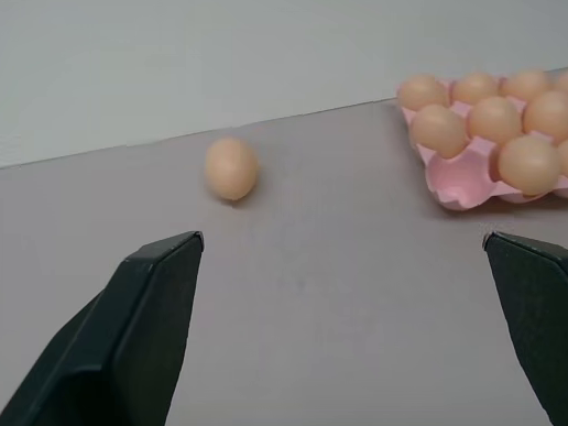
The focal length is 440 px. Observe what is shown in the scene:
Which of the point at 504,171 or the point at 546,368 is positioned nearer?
the point at 546,368

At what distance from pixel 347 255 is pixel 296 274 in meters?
0.037

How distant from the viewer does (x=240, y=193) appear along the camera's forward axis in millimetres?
305

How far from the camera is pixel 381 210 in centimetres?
31.3

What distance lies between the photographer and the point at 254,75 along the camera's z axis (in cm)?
43.0

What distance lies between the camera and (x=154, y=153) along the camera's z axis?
356mm

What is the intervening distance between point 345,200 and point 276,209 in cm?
5.1

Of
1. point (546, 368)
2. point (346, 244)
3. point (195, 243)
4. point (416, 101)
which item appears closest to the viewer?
point (546, 368)

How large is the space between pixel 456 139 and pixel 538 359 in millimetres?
268

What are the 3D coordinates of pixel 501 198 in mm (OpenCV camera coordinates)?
(168, -11, 325)

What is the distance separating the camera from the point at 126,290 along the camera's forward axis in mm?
70

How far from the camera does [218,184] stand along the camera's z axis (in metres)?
0.302

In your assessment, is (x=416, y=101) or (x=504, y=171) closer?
(x=504, y=171)

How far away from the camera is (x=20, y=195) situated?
12.88 inches

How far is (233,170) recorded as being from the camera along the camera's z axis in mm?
299

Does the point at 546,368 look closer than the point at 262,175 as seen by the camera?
Yes

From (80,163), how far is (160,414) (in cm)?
31.7

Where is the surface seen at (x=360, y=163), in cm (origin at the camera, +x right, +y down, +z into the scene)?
(6.2, -4.0, 34.7)

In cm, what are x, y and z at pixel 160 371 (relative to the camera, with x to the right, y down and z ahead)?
(-2.1, 2.7, 7.4)

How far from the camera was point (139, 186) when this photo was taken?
0.331 meters

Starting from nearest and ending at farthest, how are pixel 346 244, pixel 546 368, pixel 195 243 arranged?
1. pixel 546 368
2. pixel 195 243
3. pixel 346 244

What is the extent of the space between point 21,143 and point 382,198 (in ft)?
0.976

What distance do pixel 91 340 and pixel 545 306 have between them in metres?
0.077
